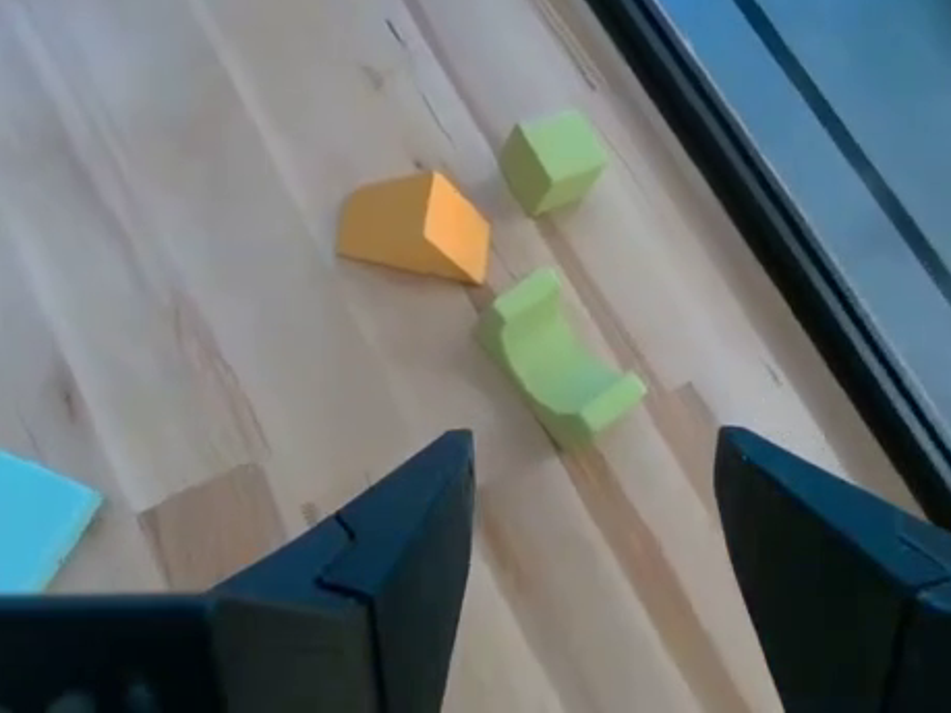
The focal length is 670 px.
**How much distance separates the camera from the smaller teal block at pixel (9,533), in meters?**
I'd say 0.183 meters.

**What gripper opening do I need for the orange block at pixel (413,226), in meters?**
Maybe 0.037 meters.

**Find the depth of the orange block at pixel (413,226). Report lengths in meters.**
0.245 meters.

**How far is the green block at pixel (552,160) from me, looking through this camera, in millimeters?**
Roughly 271 millimeters.

